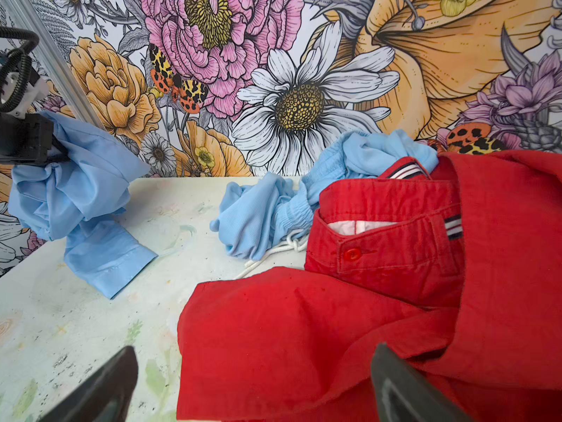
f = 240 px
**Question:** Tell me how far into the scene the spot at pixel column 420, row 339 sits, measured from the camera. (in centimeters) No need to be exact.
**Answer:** 17 centimeters

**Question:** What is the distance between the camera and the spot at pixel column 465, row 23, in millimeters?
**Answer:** 362 millimeters

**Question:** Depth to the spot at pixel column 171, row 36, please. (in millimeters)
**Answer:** 480 millimeters

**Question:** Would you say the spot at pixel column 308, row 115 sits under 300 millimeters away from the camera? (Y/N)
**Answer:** N

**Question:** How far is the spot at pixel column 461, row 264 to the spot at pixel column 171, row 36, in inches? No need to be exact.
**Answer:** 24 inches

